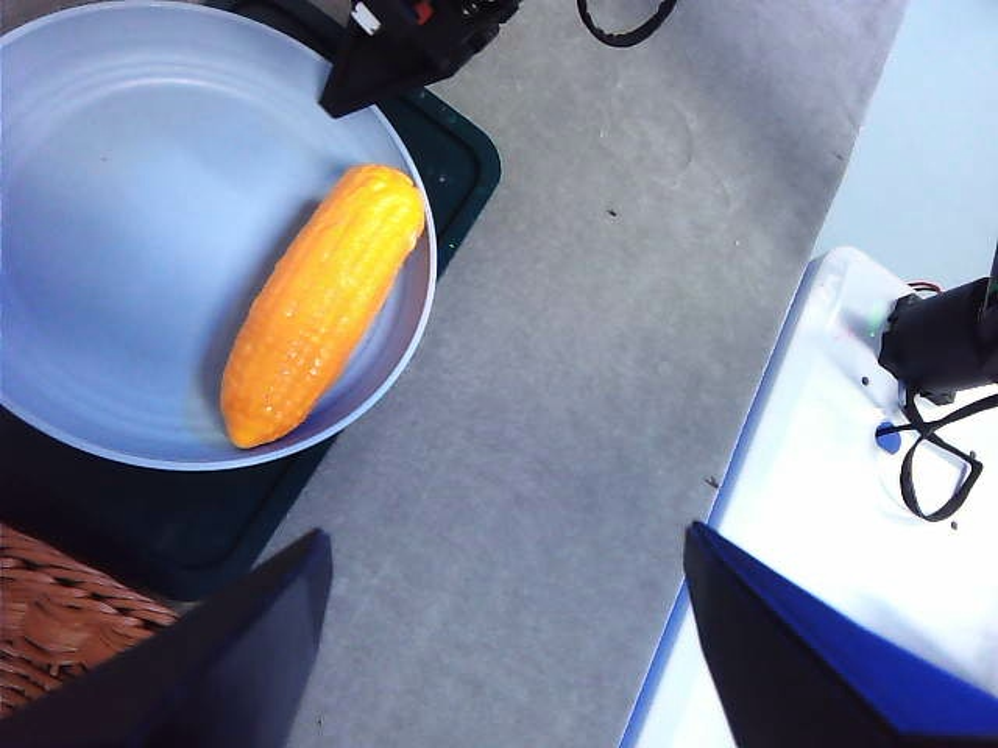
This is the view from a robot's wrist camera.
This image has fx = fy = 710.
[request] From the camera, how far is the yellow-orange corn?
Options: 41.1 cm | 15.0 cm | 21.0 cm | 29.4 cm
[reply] 29.4 cm
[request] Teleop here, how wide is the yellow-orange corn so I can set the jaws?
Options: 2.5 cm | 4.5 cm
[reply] 4.5 cm
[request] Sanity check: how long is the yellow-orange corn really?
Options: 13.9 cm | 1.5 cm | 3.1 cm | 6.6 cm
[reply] 13.9 cm
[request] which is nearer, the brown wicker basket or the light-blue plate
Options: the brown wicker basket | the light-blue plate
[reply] the brown wicker basket
